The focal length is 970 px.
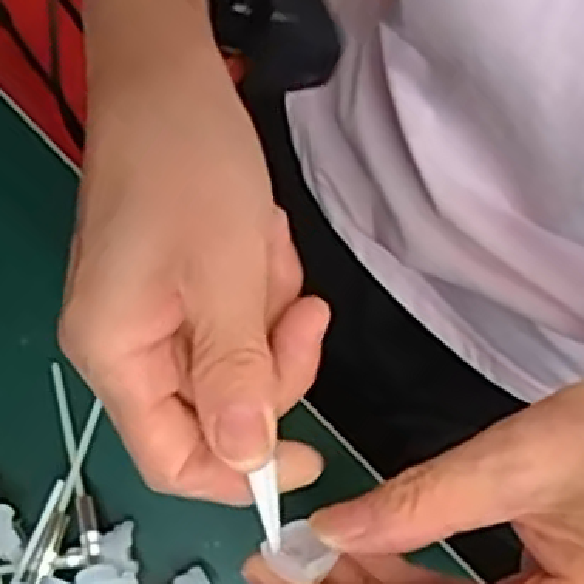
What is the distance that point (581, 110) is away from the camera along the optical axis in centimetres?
28.5

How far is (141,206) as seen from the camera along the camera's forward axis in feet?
0.79

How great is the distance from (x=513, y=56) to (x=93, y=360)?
152 mm

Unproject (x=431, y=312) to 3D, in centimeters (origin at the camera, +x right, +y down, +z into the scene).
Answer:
(7.1, 1.1, 49.1)

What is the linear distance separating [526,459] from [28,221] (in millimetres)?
213

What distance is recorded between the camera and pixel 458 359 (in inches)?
18.98

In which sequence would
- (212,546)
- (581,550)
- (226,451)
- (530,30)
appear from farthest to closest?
(212,546) → (530,30) → (226,451) → (581,550)

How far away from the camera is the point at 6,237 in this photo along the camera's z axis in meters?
0.36

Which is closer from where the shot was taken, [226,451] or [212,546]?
[226,451]

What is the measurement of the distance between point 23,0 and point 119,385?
1.785 ft

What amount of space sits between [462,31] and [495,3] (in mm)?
18

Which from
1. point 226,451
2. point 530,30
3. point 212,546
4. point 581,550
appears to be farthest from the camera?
point 212,546

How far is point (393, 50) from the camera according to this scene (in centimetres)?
37.1

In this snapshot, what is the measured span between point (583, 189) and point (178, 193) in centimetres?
13.7

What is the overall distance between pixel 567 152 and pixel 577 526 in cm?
12.3

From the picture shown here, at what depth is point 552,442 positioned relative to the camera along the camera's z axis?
238mm

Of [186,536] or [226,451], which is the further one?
[186,536]

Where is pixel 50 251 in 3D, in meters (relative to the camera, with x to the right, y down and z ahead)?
(-0.090, -0.015, 0.361)

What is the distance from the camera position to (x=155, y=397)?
0.25 m

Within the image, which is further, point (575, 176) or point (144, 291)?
point (575, 176)

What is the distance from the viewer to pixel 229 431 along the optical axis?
25.2 cm

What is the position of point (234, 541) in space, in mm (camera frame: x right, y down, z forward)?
(-20, 87, 331)

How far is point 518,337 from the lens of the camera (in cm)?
43.7
